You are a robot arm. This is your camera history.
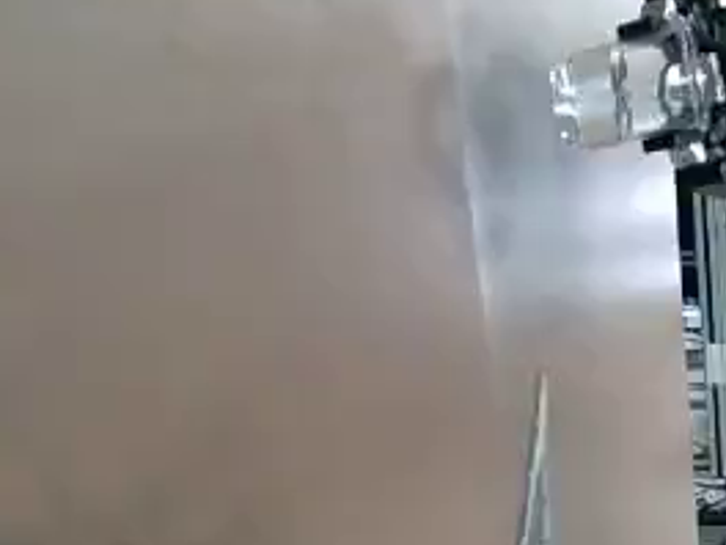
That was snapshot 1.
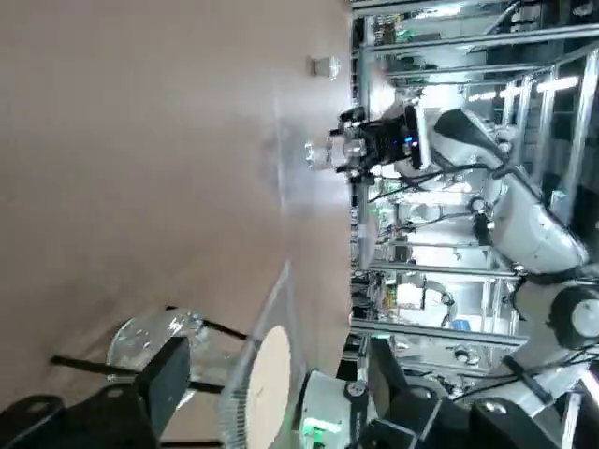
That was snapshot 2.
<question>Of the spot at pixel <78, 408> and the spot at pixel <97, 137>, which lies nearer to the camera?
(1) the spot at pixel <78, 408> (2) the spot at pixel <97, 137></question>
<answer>1</answer>
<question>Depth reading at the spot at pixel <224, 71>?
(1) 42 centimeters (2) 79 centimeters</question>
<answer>1</answer>
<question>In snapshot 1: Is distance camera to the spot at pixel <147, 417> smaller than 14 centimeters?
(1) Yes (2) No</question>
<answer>2</answer>
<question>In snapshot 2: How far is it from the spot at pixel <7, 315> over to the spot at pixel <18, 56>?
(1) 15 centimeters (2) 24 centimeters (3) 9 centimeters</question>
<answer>1</answer>
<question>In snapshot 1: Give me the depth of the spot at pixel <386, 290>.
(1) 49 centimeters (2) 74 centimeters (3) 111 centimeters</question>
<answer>1</answer>
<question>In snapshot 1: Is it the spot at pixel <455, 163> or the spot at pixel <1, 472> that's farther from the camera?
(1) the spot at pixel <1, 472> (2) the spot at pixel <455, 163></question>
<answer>2</answer>
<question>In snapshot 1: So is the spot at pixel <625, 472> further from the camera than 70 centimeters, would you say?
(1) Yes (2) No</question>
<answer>1</answer>
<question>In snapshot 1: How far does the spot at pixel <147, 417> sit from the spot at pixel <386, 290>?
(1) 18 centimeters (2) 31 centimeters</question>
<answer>1</answer>
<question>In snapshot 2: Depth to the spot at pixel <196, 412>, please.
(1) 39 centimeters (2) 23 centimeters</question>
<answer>1</answer>
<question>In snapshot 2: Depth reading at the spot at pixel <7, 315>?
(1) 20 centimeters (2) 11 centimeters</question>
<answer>1</answer>
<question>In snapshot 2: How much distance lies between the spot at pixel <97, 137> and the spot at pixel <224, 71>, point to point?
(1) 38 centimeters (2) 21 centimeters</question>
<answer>2</answer>
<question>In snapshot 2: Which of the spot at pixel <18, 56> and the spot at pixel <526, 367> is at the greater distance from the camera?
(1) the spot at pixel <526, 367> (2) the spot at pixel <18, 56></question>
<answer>1</answer>
